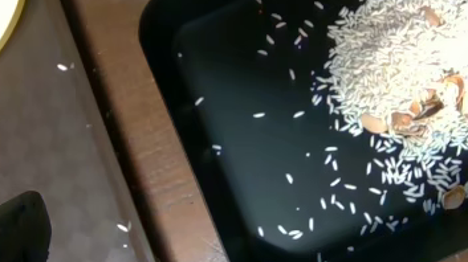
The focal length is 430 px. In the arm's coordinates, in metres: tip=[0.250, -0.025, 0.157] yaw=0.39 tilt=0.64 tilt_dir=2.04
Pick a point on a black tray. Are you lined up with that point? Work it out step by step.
Black tray: at (204, 24)
Spot straight below the gripper: (268, 187)
Offset right in the picture ≈ -0.041 m
Offset up in the picture ≈ 0.100 m
Picture right, in the arm's axes = (cos(yaw), sin(yaw)) = (cos(0.39), sin(0.39)) = (0.925, 0.380)
Picture up, in the arm's axes = (-sin(yaw), cos(yaw)) = (-0.380, 0.925)
Move = offset right · picture right + offset up · picture up = -0.041 · (0.925, 0.380) + 0.100 · (-0.380, 0.925) = (-0.076, 0.077) m
New position = tip + move = (0.250, -0.025) + (-0.076, 0.077) = (0.174, 0.052) m
Length of the move = √((-0.076)² + 0.077²) = 0.108 m
Lined up (within 0.02 m)? 0.108 ≥ 0.02, so no
